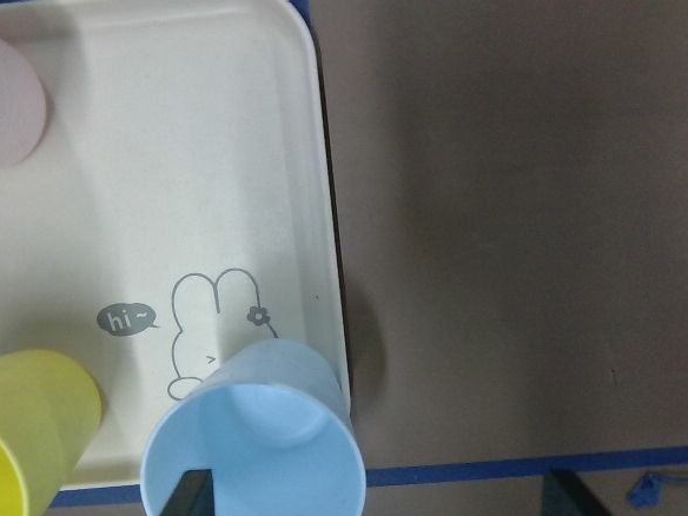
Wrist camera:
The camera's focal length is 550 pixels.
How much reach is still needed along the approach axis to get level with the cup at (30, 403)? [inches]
The axial distance from the jaws to the cup at (30, 403) is 1.9 inches.
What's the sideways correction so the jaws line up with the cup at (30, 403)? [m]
The lateral move that lines the hand up with the cup at (30, 403) is 0.132 meters to the left.
